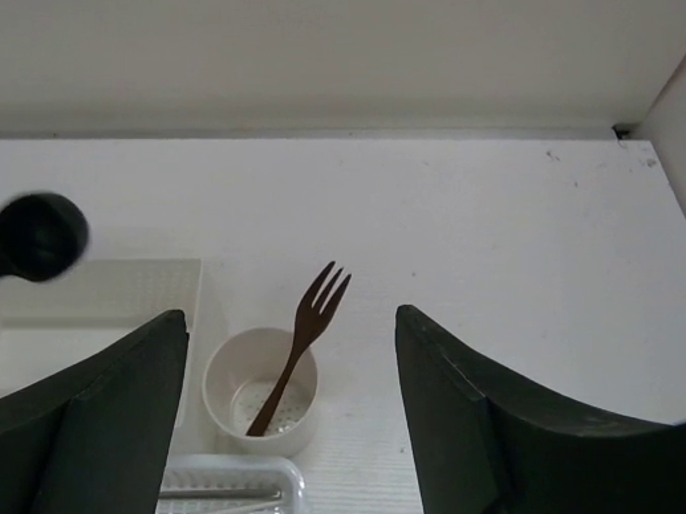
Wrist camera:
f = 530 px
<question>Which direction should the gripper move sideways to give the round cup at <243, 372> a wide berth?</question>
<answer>right</answer>
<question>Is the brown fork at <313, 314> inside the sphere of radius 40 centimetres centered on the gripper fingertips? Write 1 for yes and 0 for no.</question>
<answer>1</answer>
